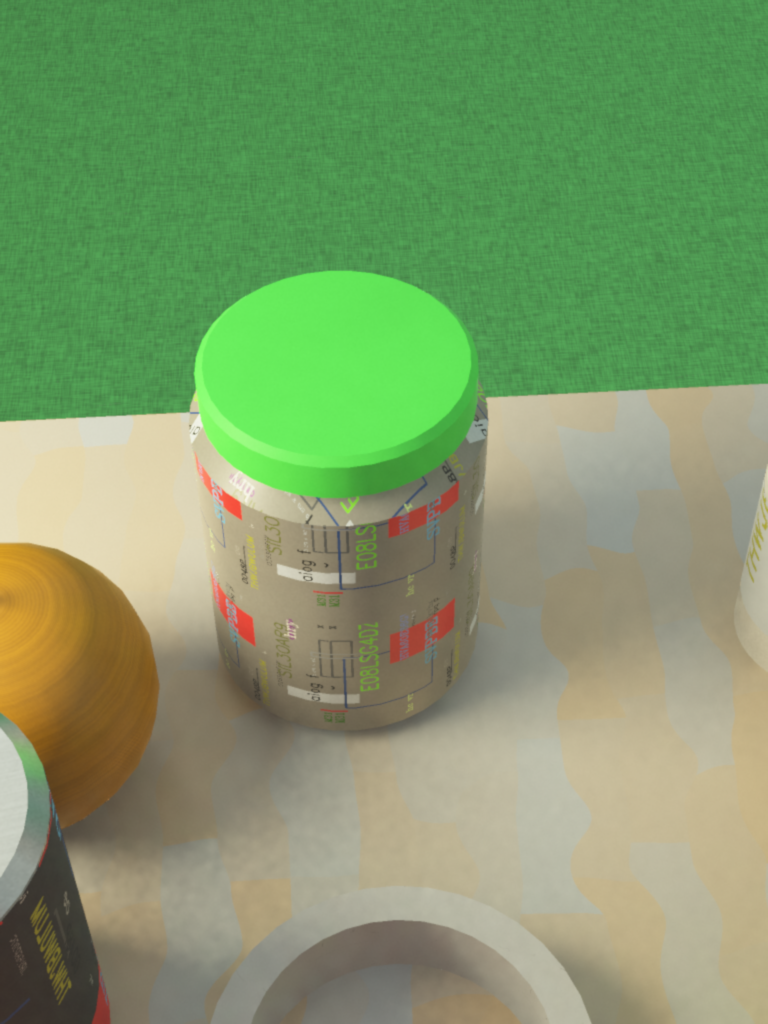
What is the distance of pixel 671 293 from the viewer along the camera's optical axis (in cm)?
198.2

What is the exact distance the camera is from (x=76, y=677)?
0.44 m

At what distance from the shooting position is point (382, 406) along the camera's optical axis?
0.43 m

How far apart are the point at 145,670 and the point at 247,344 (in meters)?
0.09

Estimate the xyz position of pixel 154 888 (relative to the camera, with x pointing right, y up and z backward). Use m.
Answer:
(-0.063, -0.104, -0.474)

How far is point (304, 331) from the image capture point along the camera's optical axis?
17.81 inches

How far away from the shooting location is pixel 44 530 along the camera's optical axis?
56.2cm

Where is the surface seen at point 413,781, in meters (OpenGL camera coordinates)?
(0.008, -0.078, -0.496)

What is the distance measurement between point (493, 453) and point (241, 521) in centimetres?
15.7

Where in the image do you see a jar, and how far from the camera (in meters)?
[341,496], 0.430 meters

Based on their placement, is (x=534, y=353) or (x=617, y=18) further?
(x=617, y=18)

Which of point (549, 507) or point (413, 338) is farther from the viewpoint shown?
point (549, 507)

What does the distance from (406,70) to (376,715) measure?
189.7 centimetres

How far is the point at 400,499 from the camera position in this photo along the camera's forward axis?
0.44 meters

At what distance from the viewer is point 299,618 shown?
0.46 metres

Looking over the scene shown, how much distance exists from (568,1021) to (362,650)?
0.370ft

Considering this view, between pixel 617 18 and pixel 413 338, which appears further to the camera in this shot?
pixel 617 18

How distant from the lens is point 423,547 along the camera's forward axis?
450 millimetres
